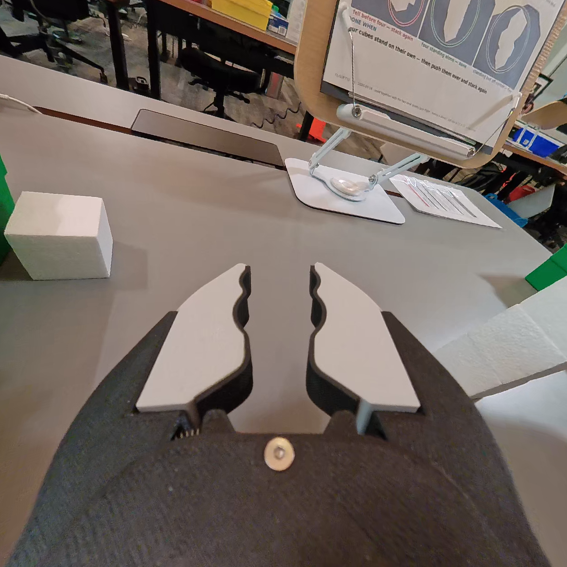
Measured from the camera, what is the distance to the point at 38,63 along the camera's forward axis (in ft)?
6.25

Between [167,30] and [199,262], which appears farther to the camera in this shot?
[167,30]

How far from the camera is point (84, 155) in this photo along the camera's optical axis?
311mm

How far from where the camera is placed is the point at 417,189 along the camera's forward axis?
0.62 meters

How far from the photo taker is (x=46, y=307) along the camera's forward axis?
0.600ft

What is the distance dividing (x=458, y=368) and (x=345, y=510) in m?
0.26

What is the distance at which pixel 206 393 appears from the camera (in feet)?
0.21

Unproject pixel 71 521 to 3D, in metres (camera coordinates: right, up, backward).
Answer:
(-0.039, -0.043, -0.044)

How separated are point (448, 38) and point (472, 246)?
1.157 ft

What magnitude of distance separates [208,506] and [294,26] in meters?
1.97

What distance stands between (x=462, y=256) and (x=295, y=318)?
1.290 feet

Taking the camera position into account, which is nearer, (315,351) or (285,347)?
(315,351)

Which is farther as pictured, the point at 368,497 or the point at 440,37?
the point at 440,37

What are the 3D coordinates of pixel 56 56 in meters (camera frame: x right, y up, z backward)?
(-1.681, 1.672, -1.845)

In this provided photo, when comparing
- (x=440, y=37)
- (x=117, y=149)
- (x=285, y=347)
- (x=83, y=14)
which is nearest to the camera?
(x=285, y=347)

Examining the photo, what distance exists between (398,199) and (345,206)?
0.19 meters

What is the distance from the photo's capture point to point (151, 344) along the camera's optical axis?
0.262 feet

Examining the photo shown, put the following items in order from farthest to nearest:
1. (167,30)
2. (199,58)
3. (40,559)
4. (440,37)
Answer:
(199,58), (167,30), (440,37), (40,559)

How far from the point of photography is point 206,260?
0.26 meters

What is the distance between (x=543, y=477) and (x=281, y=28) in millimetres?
1972

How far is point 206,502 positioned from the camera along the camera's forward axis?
0.142 ft

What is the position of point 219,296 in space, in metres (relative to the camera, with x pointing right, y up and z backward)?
(-0.026, -0.005, -0.101)

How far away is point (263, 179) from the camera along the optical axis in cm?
41.2
